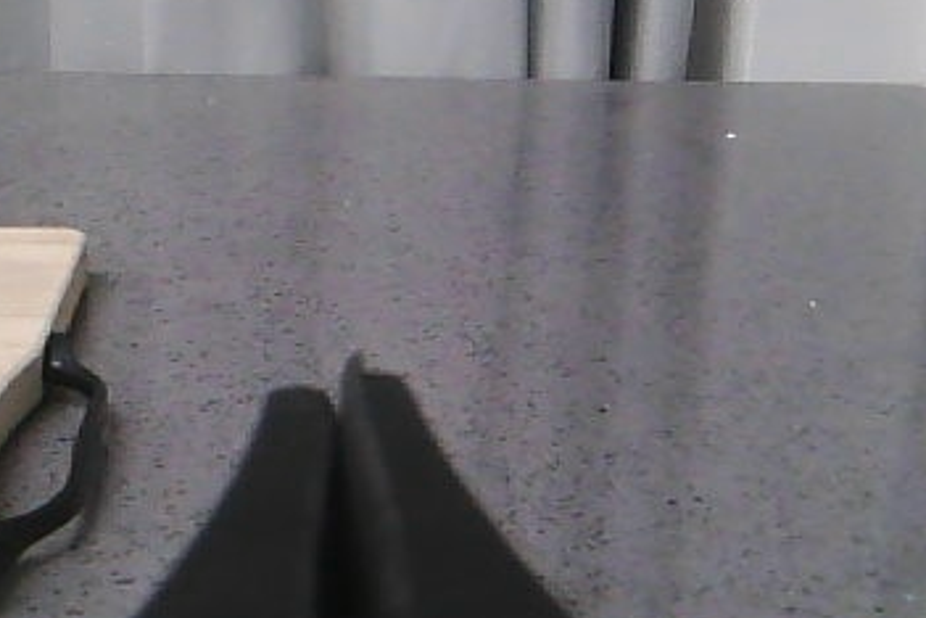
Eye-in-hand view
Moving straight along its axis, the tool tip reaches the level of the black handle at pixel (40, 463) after 19.4 centimeters.
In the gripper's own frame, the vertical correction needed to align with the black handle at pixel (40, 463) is 13.5 centimeters down.
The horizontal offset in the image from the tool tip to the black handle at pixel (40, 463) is 7.9 centimeters to the left.
